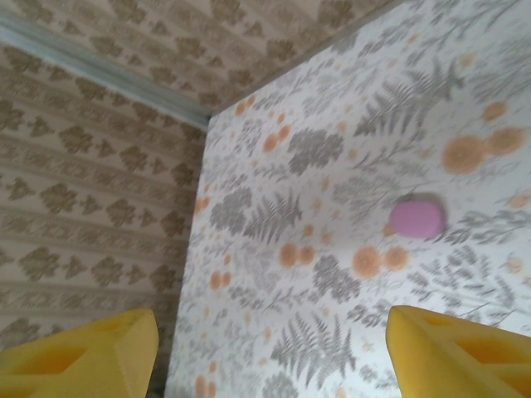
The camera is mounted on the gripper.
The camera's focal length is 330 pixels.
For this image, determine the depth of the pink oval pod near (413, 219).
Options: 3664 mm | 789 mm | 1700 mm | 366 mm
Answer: 366 mm
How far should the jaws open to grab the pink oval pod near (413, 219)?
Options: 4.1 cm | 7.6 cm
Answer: 4.1 cm
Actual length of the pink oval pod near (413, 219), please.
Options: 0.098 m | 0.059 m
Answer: 0.059 m
